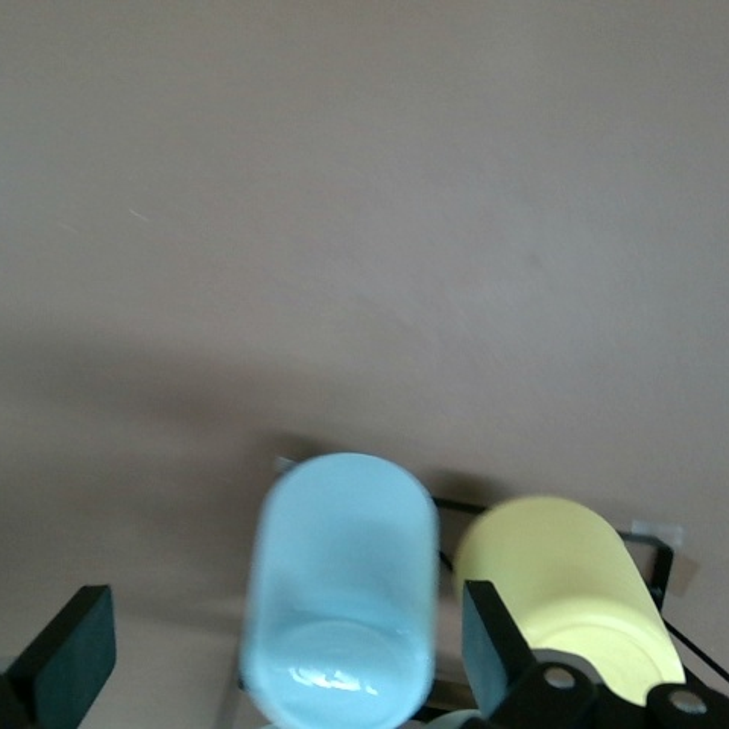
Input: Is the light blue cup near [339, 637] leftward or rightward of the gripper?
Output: Right, that's it.
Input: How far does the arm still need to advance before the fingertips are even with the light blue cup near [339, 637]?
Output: About 2.1 centimeters.
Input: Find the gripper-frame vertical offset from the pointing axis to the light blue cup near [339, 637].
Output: I'd say 2.5 centimeters down.
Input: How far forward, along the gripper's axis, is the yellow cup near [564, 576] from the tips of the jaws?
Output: Around 4.0 centimeters to go.
